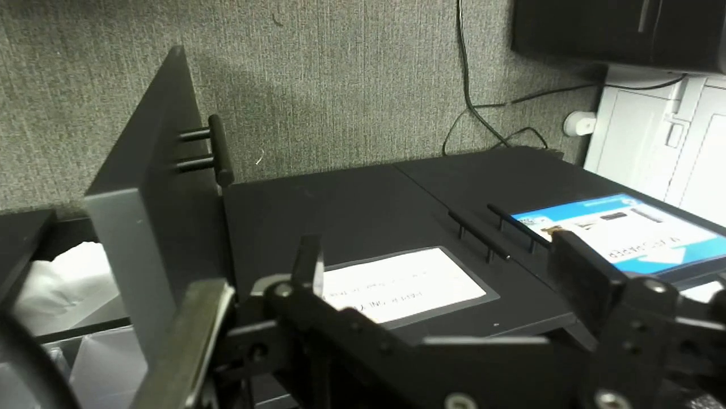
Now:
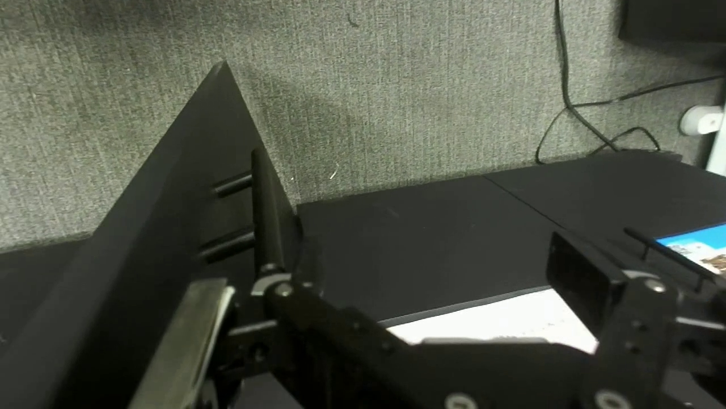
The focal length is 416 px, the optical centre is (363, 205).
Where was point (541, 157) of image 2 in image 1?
[447, 150]
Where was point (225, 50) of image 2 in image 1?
[155, 40]
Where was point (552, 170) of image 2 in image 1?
[451, 161]
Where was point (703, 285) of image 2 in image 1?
[534, 247]
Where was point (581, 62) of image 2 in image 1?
[480, 68]
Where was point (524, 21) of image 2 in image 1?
[430, 30]
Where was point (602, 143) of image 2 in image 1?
[499, 140]
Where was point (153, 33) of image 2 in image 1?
[84, 20]
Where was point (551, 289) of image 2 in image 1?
[422, 251]
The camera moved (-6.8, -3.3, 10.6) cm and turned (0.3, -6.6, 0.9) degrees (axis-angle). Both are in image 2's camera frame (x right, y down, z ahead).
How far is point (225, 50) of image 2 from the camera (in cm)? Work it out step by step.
Same point in image 1: (155, 40)
Lens distortion: small
Corrected for the turn = (155, 40) rotated by (-0.3, 6.6, -0.9) degrees = (210, 53)
Shift in x = 210 − 225 = -15 px
Pixels from centre = 210 − 363 = -153 px
Depth = (focal length × move right − pixels from centre × move ahead) / shift = (416 × (-6.8) − (-153) × 10.6) / (-15) = (-2828.8 − (-1621.8)) / (-15) = -1207 / (-15) = 80.5 cm
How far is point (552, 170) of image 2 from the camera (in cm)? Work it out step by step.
Same point in image 1: (451, 161)
Lens distortion: small
Corrected for the turn = (451, 161) rotated by (-0.3, 6.6, -0.9) degrees = (502, 160)
Shift in x = 502 − 552 = -50 px
Pixels from centre = 502 − 363 = 139 px
Depth = (focal length × move right − pixels from centre × move ahead) / shift = (416 × (-6.8) − 139 × 10.6) / (-50) = (-2828.8 − 1473.4) / (-50) = -4302.2 / (-50) = 86.0 cm
